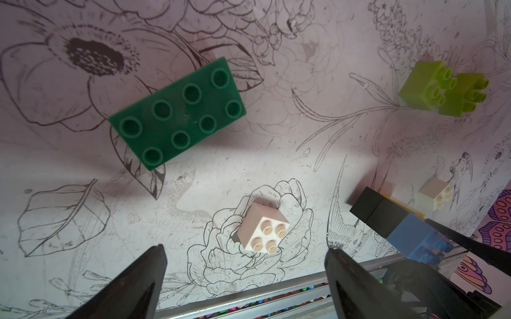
4 inches forward along the gripper axis — would that still leave it short of the white square brick seen at column 265, row 224?
Answer: no
Does the end effector need a leftward or rightward shift to align with the white square brick seen at column 265, row 224?
Answer: right
